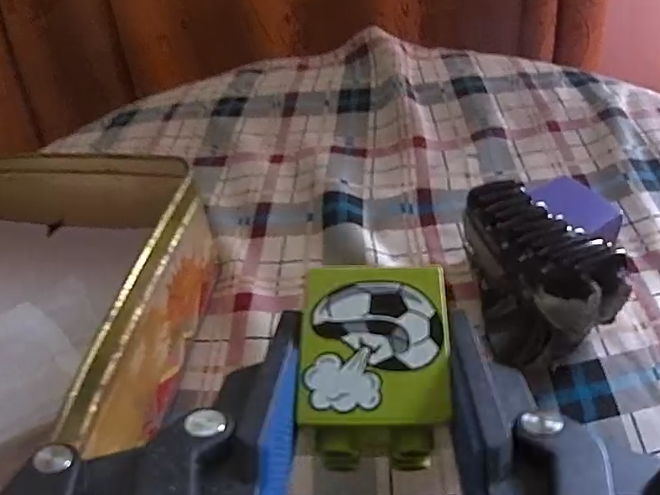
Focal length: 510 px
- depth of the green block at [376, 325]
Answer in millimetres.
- Looks like 106 mm.
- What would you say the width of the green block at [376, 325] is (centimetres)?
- 3 cm wide.
